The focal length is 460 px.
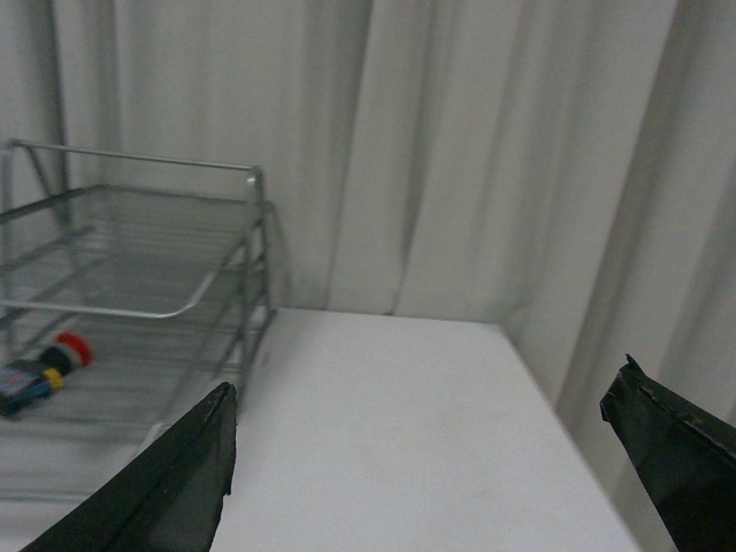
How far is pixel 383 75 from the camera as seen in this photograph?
23.65 inches

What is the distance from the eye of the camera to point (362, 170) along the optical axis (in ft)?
2.142

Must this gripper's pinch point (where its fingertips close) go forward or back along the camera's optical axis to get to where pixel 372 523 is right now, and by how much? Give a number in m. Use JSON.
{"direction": "forward", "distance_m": 0.313}

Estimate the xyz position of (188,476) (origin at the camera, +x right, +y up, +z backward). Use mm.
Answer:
(-31, -33, -77)

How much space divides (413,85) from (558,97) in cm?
20.4

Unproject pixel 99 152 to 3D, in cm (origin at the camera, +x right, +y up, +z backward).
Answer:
(-30.1, 14.5, -50.9)

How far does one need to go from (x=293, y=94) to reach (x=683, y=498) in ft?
2.046

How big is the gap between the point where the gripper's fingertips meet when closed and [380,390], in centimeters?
50.9

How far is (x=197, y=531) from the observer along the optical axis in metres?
0.081

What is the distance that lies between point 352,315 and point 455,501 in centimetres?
38.2

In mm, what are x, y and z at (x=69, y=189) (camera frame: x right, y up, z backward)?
(-410, 127, -623)

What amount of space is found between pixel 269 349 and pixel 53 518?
0.314m

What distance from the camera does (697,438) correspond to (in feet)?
0.249

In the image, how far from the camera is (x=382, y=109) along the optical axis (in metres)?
0.621

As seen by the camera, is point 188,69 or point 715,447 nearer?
point 715,447

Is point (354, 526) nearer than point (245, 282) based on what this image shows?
Yes

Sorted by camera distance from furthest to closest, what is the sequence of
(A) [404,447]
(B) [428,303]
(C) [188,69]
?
(B) [428,303]
(C) [188,69]
(A) [404,447]

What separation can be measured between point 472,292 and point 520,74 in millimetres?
332

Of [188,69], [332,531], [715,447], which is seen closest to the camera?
[715,447]

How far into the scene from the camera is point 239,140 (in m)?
0.633

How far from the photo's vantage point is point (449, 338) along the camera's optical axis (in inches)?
29.20

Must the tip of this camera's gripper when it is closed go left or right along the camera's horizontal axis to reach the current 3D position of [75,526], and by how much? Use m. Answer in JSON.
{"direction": "left", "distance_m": 0.048}

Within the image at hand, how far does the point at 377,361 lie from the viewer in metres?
0.655

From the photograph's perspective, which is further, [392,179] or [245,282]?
[392,179]

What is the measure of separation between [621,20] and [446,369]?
19.93 inches

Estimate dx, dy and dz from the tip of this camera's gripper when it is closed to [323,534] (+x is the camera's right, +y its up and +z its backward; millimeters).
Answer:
(-47, -199, -298)

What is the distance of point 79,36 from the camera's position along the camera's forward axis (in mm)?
557
